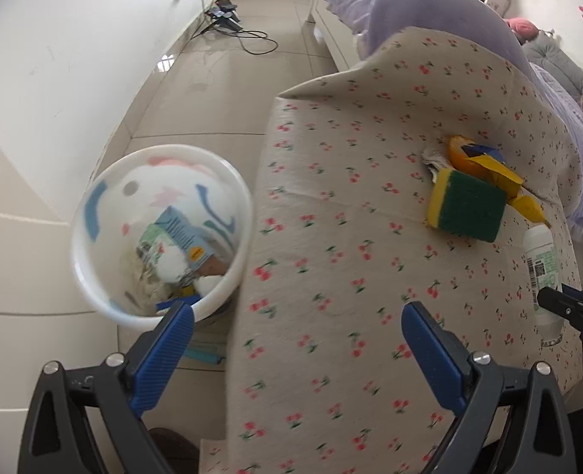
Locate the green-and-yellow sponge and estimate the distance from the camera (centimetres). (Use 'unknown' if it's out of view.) (466,210), 20.6cm
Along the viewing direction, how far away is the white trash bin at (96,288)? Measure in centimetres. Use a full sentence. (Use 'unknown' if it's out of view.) The distance from the camera to the white trash bin at (96,288) is 18.7cm.
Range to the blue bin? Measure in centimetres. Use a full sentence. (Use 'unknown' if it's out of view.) unknown
